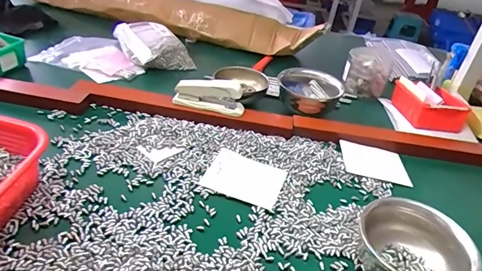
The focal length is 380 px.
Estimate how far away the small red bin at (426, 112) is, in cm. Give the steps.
Edges: (391, 96), (471, 111)
Physical size ≈ 16.1 cm
Size in pixels = √((471 - 391)² + (111 - 96)²) = 81 px
Depth = focal length · physical size / size in pixels = 380 · 16.1 / 81 = 75.5 cm
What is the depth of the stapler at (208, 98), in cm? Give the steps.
Edges: (172, 98), (244, 109)
Physical size ≈ 12.8 cm
Size in pixels = √((244 - 172)² + (109 - 98)²) = 73 px
Depth = focal length · physical size / size in pixels = 380 · 12.8 / 73 = 66.6 cm
